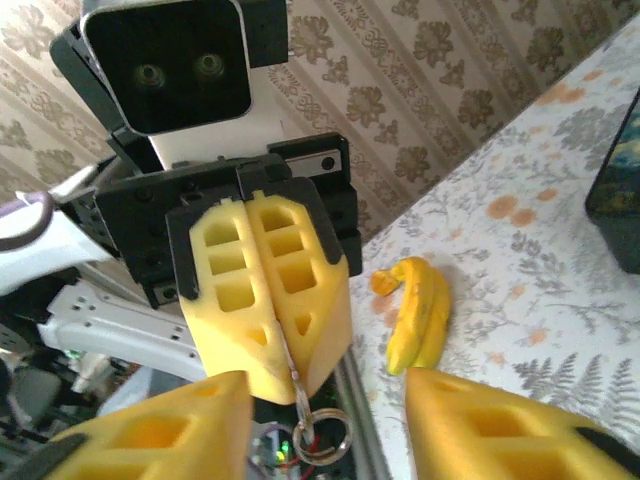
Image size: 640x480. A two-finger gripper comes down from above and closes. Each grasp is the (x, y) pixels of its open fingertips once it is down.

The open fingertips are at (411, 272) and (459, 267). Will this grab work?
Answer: No

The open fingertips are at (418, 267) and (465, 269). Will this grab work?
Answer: No

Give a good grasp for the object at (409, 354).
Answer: [[400, 294], [455, 282]]

